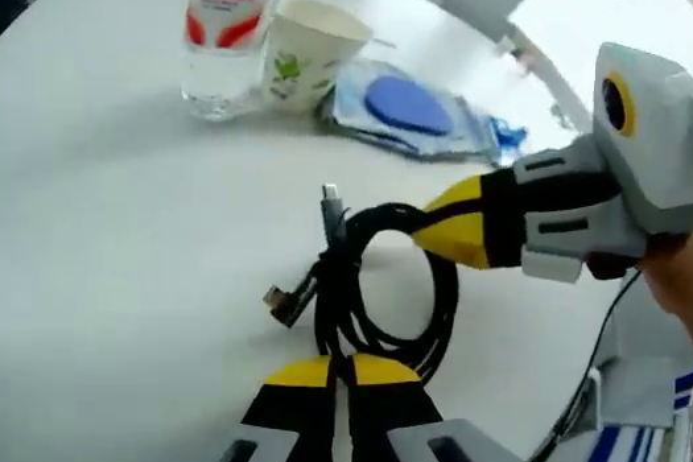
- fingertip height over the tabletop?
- 31 mm.
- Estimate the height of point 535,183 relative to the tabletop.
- 105 mm.
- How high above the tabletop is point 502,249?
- 82 mm.
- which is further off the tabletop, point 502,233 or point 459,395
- Point 502,233.
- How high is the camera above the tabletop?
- 156 mm.
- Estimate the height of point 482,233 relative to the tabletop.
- 77 mm.
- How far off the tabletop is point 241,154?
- 0 mm.
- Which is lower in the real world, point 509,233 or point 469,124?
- Point 469,124.
